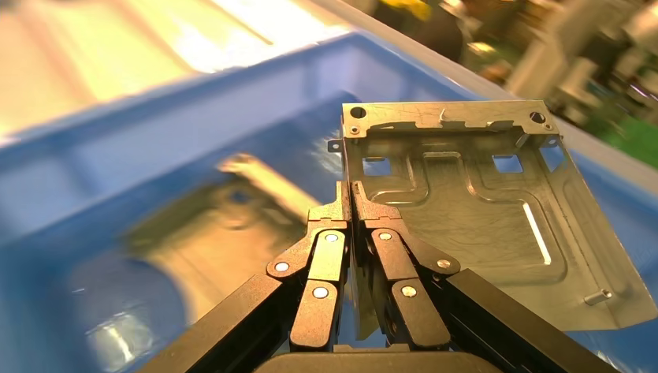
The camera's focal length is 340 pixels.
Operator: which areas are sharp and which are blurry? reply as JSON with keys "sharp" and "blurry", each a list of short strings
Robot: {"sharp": ["gripper jaws", "held metal part"], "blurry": ["bin", "loose metal part", "background"]}
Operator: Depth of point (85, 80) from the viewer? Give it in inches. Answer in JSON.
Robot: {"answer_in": 14.3}
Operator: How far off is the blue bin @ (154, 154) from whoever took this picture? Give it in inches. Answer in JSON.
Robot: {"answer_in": 11.1}
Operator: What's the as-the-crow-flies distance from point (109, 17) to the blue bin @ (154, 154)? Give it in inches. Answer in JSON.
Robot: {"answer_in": 11.7}
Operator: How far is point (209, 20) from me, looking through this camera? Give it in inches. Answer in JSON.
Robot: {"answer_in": 19.1}
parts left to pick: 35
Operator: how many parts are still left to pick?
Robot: 35 parts
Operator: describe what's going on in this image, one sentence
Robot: A two-jaw gripper is holding a thin stamped sheet metal part by its edge over a blue bin with another metal part in it.
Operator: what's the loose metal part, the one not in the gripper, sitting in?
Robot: It's sitting in the blue plastic bin.
